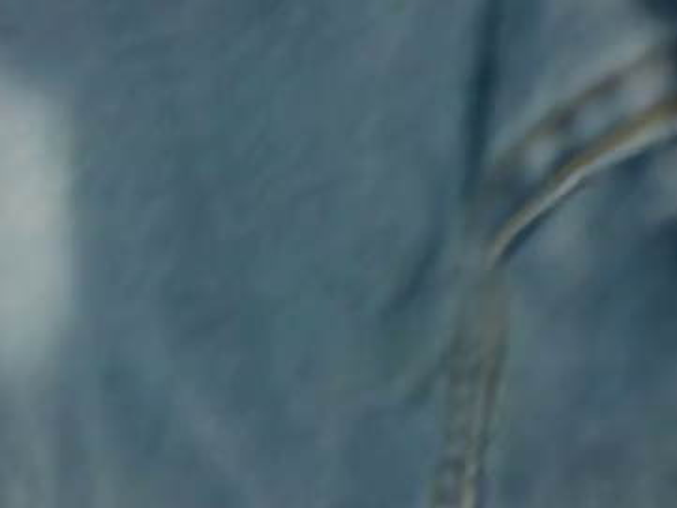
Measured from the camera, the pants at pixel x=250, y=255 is 23.1 cm away.
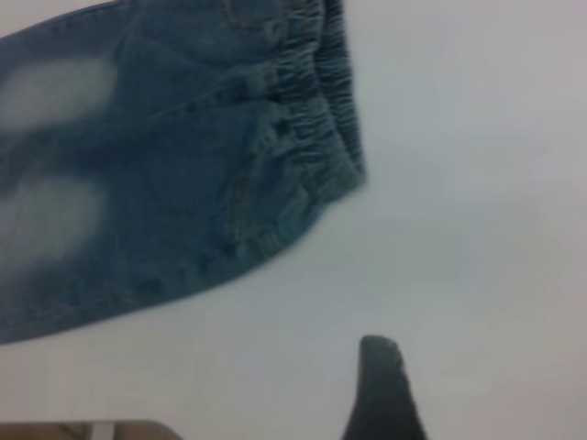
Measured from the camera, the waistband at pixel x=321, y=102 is 50.6 cm away.
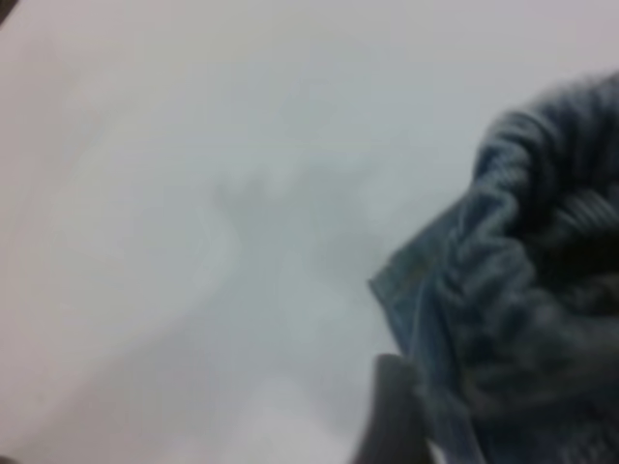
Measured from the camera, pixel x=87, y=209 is 42.4 cm away.
